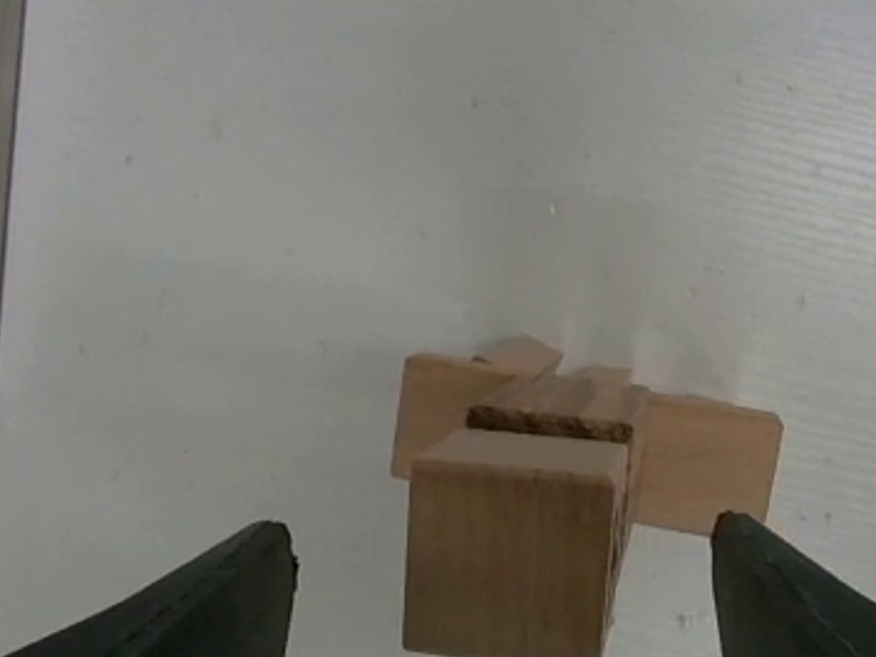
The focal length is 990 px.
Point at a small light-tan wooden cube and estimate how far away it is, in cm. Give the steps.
Pixel: (517, 516)
Endpoints: (411, 539), (615, 559)
Size in pixels = sqrt((615 - 411)^2 + (559 - 539)^2) = 205 px
Real size ≈ 3.0 cm
Depth = focal length * real size / size in pixels = 990 * 3.0 / 205 = 14.5 cm
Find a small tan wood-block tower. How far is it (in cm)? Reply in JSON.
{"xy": [534, 464], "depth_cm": 14.3}
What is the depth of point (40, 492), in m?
0.353
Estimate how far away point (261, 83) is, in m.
0.319
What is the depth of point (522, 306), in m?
0.315
